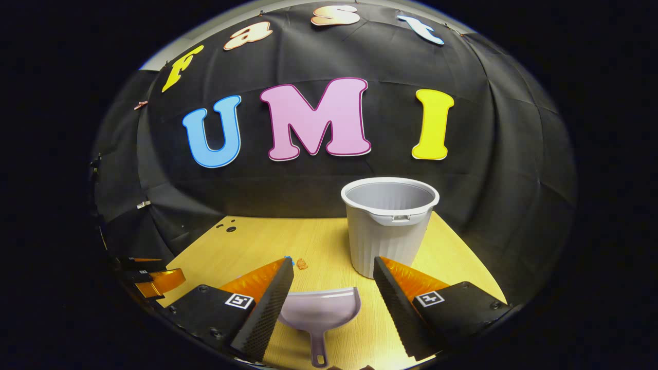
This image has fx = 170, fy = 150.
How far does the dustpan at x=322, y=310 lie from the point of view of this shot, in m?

approx. 0.278 metres

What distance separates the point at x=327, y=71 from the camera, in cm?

approx. 40.5 centimetres

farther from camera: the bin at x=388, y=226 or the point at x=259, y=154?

the point at x=259, y=154

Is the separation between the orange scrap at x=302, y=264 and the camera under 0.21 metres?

no

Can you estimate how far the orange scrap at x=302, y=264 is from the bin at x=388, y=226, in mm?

approx. 297 millimetres

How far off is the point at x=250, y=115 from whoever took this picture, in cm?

approx. 48.3 centimetres

